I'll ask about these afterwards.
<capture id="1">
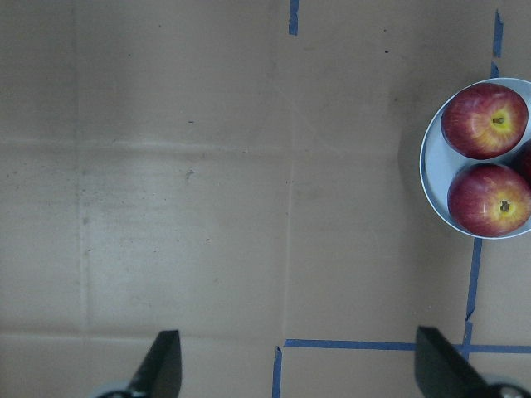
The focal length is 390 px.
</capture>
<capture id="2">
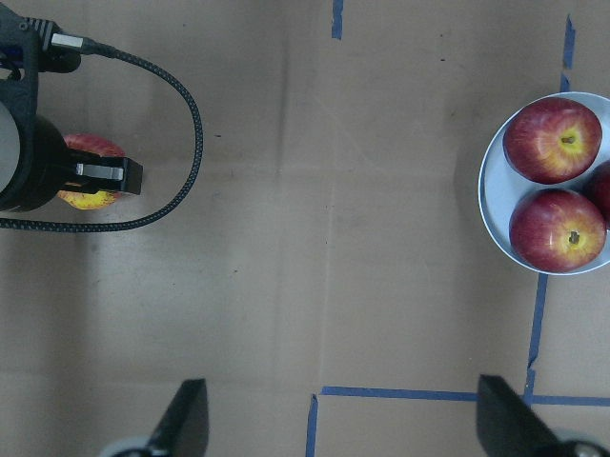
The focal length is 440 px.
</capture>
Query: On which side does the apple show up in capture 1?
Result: Right.
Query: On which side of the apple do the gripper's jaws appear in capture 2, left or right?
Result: Left.
